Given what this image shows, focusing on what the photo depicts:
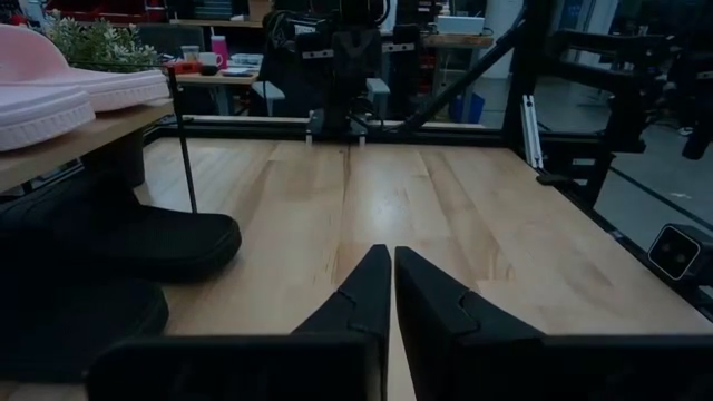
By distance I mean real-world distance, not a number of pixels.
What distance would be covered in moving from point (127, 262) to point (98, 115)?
133 mm

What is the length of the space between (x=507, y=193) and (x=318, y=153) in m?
0.340

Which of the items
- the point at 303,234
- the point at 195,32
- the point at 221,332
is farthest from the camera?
the point at 195,32

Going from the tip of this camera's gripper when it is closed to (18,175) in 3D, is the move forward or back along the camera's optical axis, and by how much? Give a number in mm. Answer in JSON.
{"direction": "forward", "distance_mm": 104}

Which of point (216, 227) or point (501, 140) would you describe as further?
point (501, 140)

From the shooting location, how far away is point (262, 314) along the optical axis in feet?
1.035

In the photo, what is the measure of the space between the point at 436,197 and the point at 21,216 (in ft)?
1.606

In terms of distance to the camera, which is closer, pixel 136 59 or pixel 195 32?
pixel 136 59

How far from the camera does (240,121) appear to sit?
78.5 centimetres

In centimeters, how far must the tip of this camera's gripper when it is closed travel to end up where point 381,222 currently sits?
35.3

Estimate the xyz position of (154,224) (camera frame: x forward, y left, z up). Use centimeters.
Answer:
(38.0, 21.7, -2.2)

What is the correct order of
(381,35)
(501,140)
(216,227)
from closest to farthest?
(216,227) → (381,35) → (501,140)

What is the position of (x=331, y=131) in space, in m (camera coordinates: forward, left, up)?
(0.733, 0.056, 0.145)

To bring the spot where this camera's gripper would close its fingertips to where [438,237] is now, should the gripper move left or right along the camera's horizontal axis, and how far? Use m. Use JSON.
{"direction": "right", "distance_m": 0.085}

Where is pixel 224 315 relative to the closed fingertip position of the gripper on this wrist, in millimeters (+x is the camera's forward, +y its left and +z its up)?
(202, 127, -78)

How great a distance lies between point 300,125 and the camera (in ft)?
2.529

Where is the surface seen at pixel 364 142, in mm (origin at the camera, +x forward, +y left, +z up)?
(749, -12, 128)

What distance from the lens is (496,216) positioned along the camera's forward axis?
1.585ft

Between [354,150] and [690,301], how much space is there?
0.522m

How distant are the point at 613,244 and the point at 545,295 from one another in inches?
6.25

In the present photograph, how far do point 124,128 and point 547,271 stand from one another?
1.407 feet

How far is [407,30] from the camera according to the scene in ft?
1.772

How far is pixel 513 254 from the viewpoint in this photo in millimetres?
407

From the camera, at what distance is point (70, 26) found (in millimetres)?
394

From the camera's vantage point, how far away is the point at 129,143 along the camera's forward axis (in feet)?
1.578

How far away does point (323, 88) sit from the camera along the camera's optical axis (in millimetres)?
682

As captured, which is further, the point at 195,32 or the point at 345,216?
the point at 195,32
